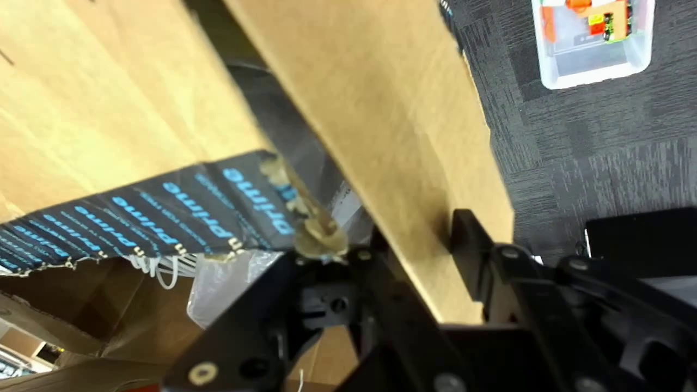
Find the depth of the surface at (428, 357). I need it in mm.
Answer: About 76mm.
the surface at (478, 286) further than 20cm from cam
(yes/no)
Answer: No.
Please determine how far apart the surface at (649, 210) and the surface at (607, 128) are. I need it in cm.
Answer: About 45.1cm.
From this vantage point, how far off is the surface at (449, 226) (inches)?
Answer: About 7.0in.
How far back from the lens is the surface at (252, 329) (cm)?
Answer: About 9.2cm.
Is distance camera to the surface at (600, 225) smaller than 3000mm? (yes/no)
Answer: Yes.
